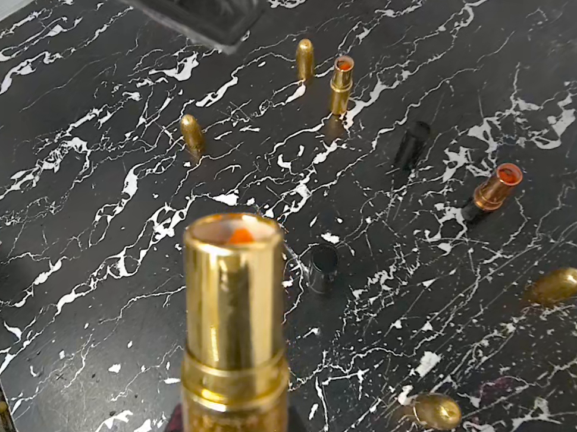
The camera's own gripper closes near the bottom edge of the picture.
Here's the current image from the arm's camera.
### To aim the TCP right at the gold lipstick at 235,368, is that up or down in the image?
up

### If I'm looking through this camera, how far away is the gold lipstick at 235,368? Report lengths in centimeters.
6.6 centimetres

